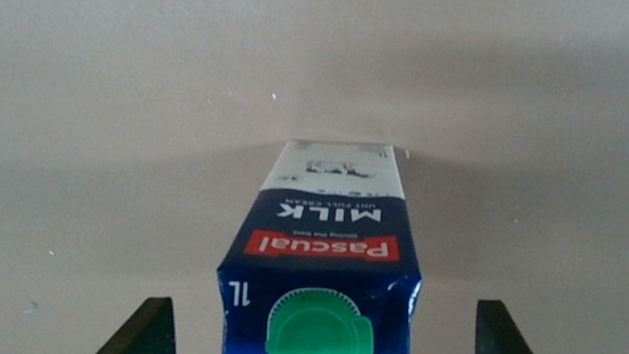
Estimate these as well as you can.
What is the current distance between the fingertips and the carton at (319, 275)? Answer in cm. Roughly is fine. Roughly 2 centimetres
